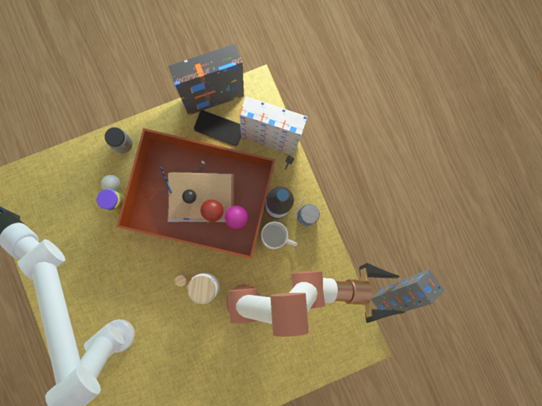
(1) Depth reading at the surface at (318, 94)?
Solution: Roughly 2.4 metres
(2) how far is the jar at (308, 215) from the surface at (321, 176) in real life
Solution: Roughly 0.9 metres
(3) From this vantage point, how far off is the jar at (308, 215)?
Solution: Roughly 1.5 metres
